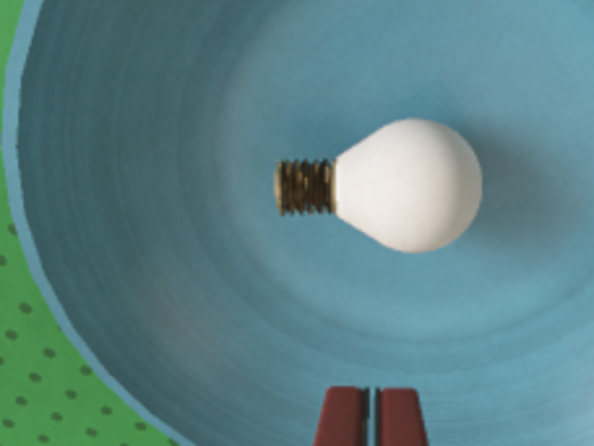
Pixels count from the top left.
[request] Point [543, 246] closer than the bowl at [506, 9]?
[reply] no
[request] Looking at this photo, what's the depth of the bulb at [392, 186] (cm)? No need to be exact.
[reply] 17
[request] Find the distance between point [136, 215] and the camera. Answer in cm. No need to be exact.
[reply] 19
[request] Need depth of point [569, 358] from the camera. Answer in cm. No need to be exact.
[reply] 21
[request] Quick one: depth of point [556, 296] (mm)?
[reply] 207
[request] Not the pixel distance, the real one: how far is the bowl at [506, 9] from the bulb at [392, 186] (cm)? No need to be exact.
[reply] 5
